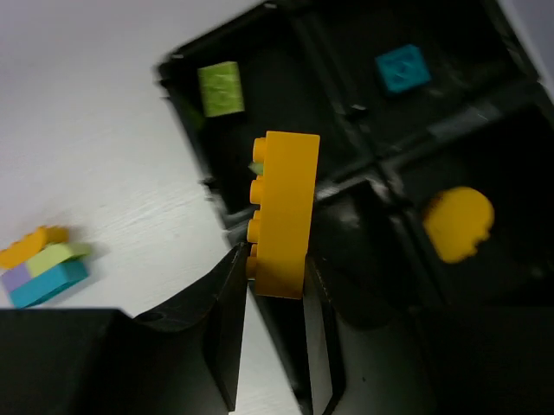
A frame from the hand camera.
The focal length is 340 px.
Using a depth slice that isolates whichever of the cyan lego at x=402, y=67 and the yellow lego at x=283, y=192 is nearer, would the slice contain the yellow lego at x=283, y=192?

Yes

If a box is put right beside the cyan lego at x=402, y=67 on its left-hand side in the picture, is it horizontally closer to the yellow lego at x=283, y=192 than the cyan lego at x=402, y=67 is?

Yes

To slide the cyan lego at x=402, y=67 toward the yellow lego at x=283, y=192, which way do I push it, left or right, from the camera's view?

Left

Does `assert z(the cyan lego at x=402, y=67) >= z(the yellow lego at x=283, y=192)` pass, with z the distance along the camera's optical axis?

Yes

